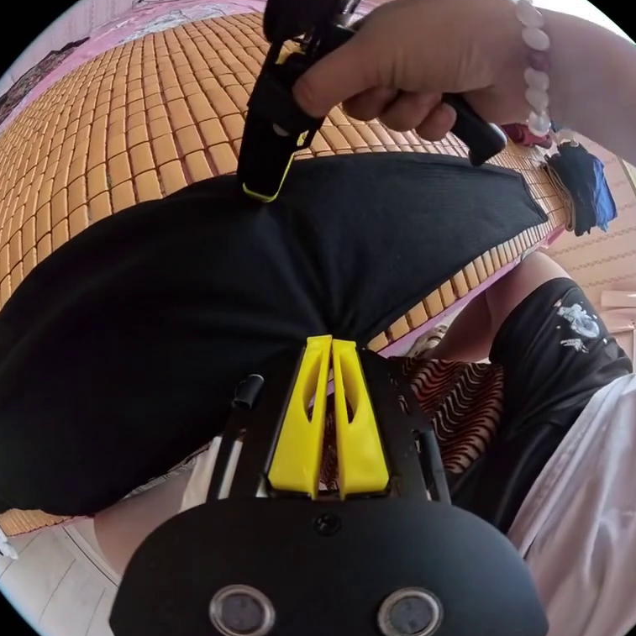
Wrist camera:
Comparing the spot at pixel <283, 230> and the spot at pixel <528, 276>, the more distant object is the spot at pixel <528, 276>.
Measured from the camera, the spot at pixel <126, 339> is 13.9 cm away.
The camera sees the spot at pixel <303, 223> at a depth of 18.5 cm.
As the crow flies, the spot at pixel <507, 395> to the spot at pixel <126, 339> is 41.1 cm.
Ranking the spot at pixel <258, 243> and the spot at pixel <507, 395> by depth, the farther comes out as the spot at pixel <507, 395>.
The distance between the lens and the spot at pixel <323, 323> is 18.0 cm.
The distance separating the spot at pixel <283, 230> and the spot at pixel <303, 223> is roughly 1.8 cm.
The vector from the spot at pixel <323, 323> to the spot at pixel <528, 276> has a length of 40.9 cm.
